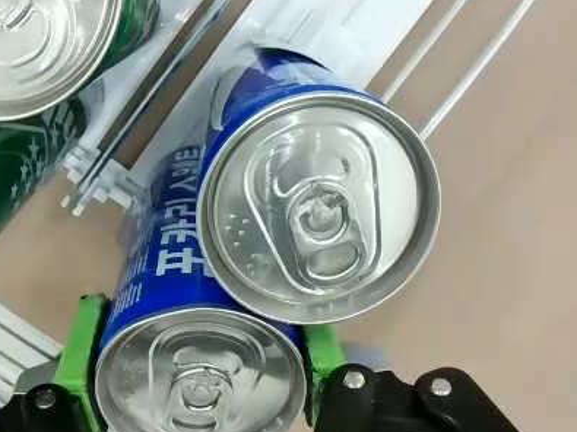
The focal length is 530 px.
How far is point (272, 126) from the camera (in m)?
0.098
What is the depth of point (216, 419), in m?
0.116
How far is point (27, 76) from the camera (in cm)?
9.4
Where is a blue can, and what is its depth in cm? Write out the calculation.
Location: (319, 218)
Edges: (293, 321), (341, 82)
Size in the image = √((341 − 293)² + (321 − 82)²) = 244 px
Physical size ≈ 5.0 cm
Depth = focal length × physical size / size in the image = 530 × 5.0 / 244 = 10.9 cm
